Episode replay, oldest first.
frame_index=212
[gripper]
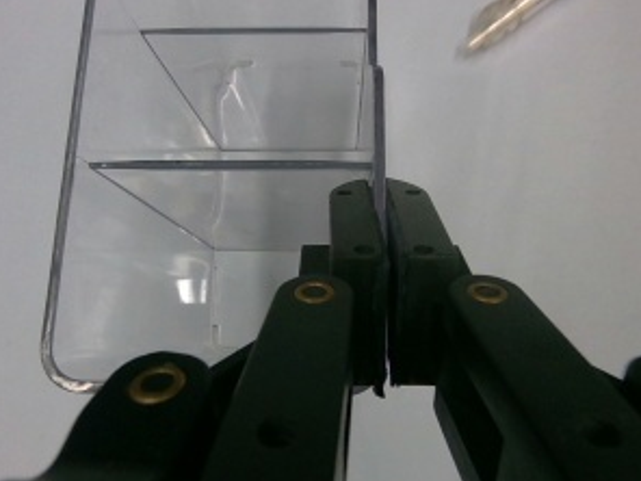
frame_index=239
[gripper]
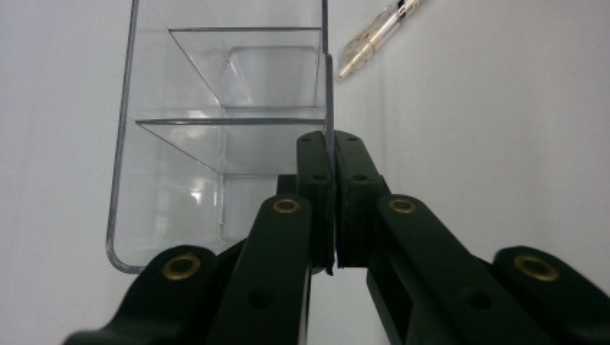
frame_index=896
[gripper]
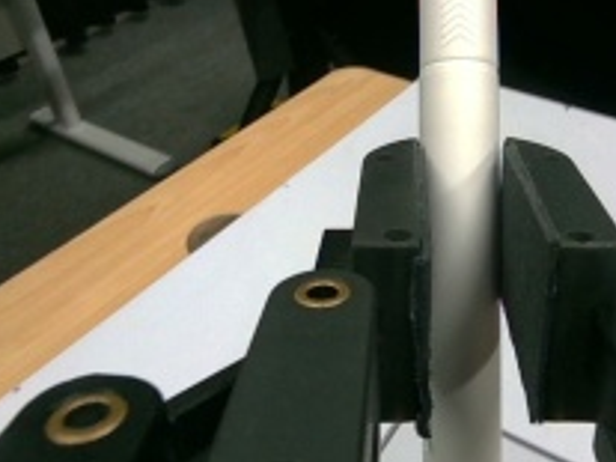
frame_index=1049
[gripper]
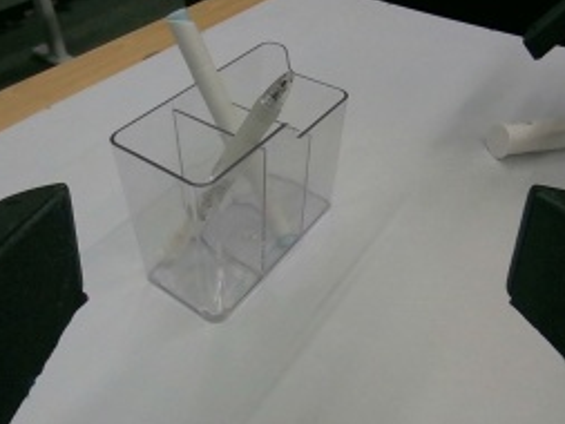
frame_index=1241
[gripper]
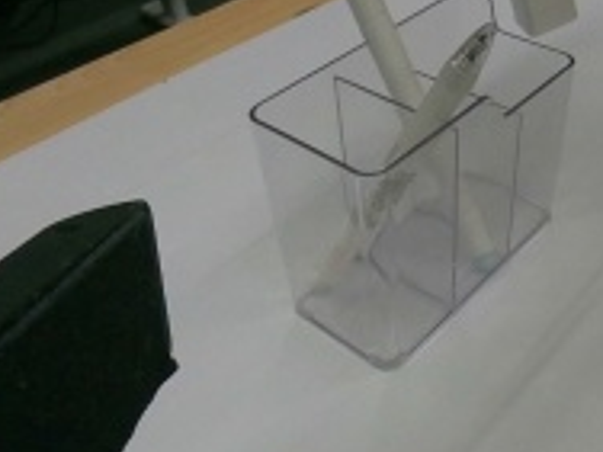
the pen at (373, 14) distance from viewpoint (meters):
0.260
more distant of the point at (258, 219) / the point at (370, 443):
point at (258, 219)
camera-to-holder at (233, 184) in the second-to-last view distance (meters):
0.215
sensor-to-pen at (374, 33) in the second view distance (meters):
0.200
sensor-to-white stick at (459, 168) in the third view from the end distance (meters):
0.102
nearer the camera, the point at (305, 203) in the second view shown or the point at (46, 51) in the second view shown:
point at (305, 203) in the second view shown
